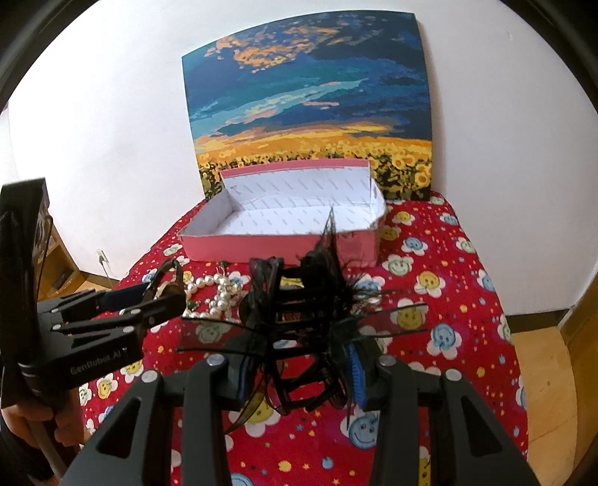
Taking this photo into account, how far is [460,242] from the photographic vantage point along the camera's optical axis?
0.28m

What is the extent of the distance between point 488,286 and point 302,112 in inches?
16.12

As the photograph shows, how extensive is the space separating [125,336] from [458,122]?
0.57 m

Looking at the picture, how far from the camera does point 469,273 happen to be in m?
0.23

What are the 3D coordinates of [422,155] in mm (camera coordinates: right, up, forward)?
(227, 192, 349)

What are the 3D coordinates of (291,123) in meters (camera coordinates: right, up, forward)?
(-0.015, 0.257, 0.379)

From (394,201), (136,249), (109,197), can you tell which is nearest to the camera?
(394,201)

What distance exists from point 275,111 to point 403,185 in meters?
0.28

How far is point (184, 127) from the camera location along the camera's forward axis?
45.9 cm

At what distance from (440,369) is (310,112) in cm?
43.2

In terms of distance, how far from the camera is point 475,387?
0.421ft

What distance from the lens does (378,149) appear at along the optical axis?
0.37 metres

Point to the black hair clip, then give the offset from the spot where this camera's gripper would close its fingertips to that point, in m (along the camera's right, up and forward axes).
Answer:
(299, 322), offset (-0.001, 0.009, -0.030)

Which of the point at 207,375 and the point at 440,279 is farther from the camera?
the point at 440,279

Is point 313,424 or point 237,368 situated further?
point 313,424

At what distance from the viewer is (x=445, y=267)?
24.7cm

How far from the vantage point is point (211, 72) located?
13.39 inches

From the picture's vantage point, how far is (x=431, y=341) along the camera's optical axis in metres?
0.18
